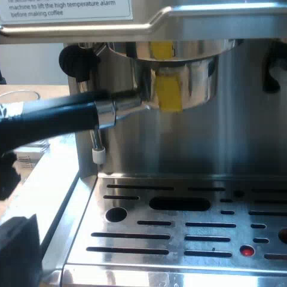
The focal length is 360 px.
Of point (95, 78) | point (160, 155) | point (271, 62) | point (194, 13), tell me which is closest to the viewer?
point (194, 13)

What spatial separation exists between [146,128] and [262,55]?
0.398 ft

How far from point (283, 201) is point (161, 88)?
16.6 centimetres

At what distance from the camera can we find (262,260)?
0.274m

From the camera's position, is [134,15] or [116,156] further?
[116,156]

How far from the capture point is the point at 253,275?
0.265 m

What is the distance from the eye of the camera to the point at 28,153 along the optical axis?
43.5 centimetres

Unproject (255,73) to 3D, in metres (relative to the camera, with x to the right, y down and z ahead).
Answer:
(0.096, -0.060, 0.312)

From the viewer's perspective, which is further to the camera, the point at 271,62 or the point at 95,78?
the point at 95,78

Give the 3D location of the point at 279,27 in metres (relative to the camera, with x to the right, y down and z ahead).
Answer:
(0.066, -0.057, 0.178)

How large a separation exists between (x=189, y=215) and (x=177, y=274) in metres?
0.062

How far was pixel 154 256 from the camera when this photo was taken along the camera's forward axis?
0.938ft

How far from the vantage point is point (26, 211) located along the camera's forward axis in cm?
35.1

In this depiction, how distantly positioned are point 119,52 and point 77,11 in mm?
44

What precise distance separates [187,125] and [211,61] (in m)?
0.105

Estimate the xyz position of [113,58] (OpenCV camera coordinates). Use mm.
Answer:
(-26, -74, 321)

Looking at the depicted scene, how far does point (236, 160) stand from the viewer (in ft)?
1.164

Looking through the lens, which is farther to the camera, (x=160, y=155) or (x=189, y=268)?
(x=160, y=155)

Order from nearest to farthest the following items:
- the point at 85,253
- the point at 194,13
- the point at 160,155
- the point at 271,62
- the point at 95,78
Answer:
1. the point at 194,13
2. the point at 271,62
3. the point at 85,253
4. the point at 95,78
5. the point at 160,155

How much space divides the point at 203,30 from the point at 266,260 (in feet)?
0.599

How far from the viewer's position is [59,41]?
196 millimetres

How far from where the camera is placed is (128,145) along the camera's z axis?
36.0cm

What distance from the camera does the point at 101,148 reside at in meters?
0.355
